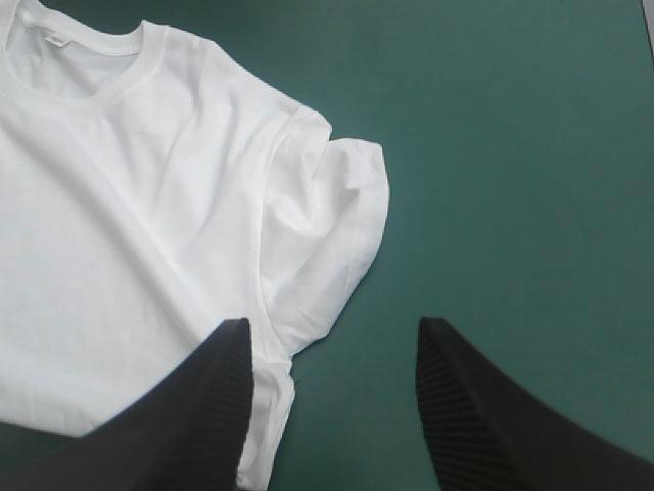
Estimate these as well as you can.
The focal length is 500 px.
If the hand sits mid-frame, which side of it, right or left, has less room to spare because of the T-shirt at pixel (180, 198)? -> left
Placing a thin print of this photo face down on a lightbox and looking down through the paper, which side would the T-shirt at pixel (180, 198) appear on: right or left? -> right
